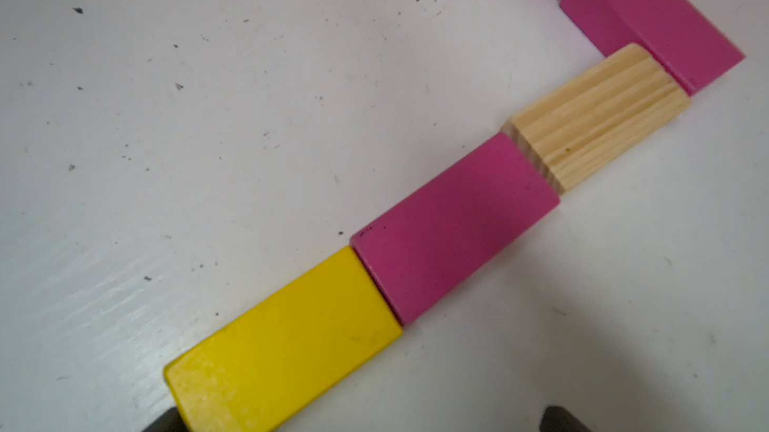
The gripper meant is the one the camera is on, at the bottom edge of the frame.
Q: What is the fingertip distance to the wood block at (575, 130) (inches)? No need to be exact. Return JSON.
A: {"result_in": 4}
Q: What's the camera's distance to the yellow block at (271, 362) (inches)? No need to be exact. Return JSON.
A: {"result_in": 4}
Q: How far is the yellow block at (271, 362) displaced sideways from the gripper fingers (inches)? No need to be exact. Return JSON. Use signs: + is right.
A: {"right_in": -1}
